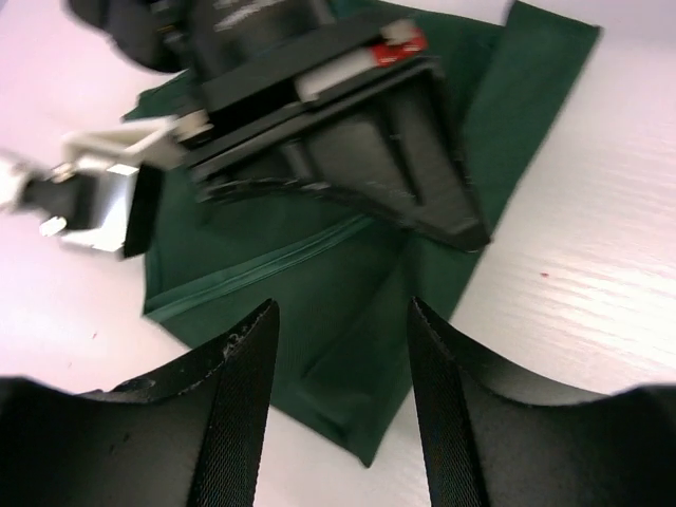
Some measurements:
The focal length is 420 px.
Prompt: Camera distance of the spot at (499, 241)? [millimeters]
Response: about 200 mm

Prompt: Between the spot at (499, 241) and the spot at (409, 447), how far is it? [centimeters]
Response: about 10.6 cm

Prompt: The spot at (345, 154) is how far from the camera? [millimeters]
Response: about 162 mm

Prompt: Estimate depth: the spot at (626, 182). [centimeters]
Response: about 18.4 cm

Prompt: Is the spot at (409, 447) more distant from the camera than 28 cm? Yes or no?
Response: no

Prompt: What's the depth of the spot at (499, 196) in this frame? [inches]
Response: about 7.7 in

